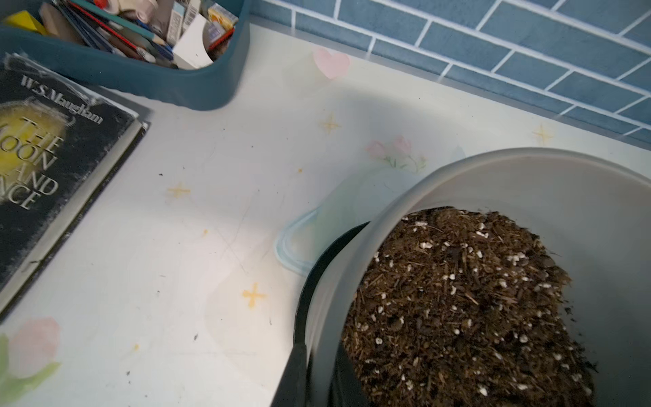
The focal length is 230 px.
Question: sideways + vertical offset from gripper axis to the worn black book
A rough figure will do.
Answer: 25 centimeters to the left, 6 centimeters up.

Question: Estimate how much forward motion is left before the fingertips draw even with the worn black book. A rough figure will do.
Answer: 18 centimeters.

